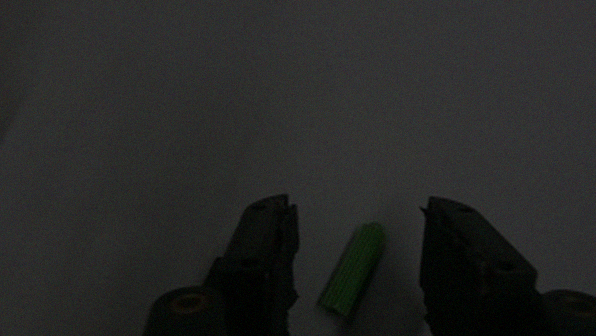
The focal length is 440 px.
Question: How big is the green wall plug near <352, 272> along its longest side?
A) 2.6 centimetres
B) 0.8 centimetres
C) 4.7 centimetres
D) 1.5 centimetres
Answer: A)

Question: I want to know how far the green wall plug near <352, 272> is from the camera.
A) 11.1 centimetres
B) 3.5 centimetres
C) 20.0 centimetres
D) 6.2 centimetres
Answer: A)

